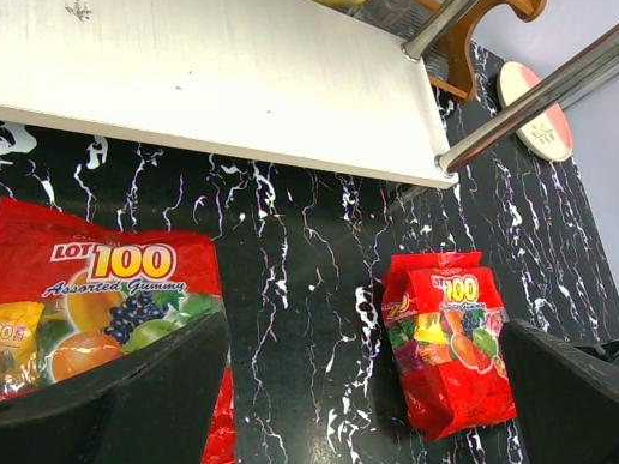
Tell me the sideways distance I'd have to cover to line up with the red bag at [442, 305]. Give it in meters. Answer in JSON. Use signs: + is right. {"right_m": 0.069}
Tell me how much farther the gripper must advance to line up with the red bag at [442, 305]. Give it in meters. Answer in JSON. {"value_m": 0.192}
